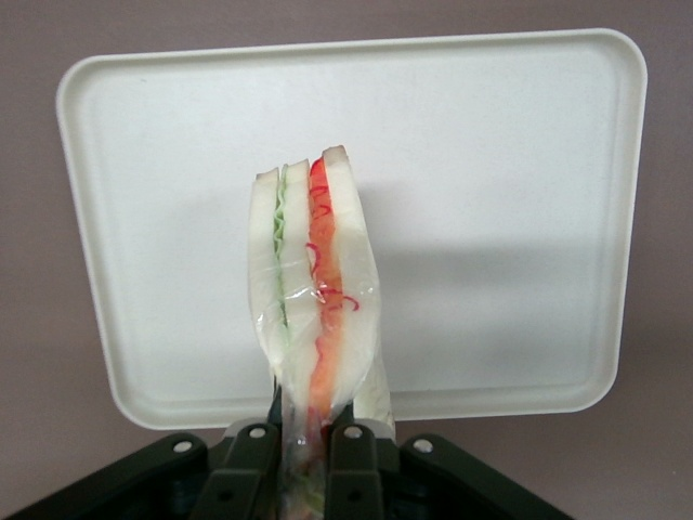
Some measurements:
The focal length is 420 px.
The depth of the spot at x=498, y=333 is three hundred seventeen millimetres.
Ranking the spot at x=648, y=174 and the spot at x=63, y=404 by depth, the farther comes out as the spot at x=63, y=404.
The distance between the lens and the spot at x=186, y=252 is three hundred four millimetres.
